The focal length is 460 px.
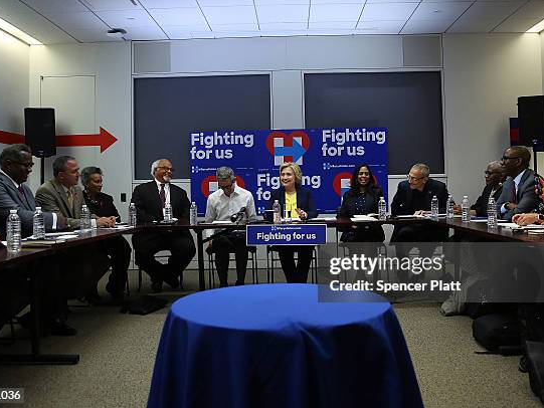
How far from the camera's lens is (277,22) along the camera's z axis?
565cm

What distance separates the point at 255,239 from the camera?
362cm

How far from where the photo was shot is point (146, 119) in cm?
621

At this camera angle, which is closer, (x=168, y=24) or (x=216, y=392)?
(x=216, y=392)

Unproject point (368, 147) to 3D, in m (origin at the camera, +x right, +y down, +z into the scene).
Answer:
(1.27, -0.75, 6.10)

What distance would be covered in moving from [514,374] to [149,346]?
2.11 meters

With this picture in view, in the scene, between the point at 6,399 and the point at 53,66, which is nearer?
the point at 6,399

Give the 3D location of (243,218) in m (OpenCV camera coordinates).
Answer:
(-0.27, 0.14, 4.37)

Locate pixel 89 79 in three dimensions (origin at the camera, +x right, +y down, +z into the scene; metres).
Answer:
(-2.47, -1.69, 6.19)

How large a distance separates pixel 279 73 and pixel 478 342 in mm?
4345

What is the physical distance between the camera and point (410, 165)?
617cm

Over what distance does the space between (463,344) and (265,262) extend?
3.56 meters

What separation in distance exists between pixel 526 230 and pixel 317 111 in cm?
381

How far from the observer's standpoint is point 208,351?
1115 mm

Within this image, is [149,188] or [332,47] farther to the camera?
[332,47]

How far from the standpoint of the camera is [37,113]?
5852 mm

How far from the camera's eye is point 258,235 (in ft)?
11.8

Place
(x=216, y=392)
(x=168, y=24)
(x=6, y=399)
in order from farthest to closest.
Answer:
1. (x=168, y=24)
2. (x=6, y=399)
3. (x=216, y=392)

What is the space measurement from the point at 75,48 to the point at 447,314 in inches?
222

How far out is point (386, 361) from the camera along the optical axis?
1152mm

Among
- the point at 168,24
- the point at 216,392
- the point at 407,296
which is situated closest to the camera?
the point at 216,392

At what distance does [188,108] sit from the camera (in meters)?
6.22

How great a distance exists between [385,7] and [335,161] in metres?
1.92
